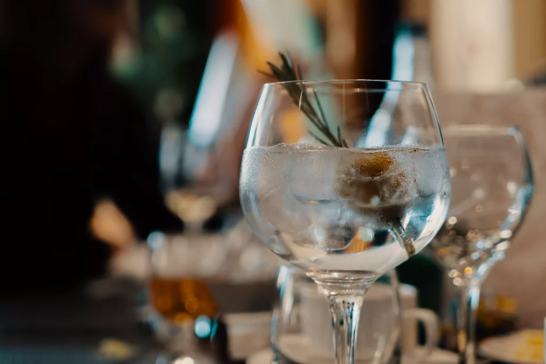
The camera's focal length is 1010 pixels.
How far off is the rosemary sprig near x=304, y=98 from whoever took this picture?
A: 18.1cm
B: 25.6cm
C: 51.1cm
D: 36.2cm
C

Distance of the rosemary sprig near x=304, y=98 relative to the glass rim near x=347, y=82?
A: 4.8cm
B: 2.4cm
B

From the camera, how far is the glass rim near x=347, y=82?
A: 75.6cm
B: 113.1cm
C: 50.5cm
C

